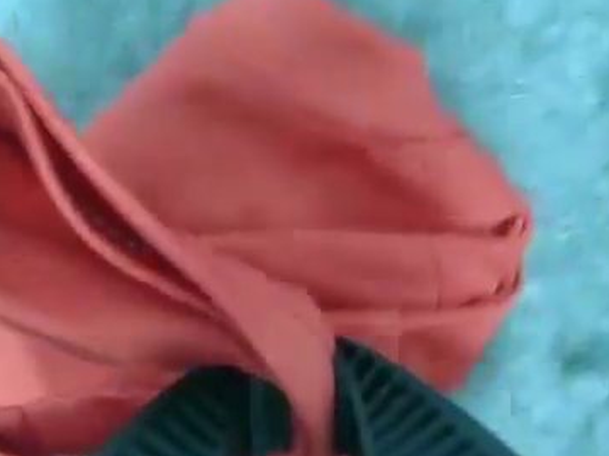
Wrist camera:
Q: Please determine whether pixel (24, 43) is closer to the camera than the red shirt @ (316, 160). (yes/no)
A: no
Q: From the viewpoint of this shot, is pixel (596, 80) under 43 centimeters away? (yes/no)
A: yes
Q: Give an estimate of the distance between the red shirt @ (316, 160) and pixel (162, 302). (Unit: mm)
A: 57
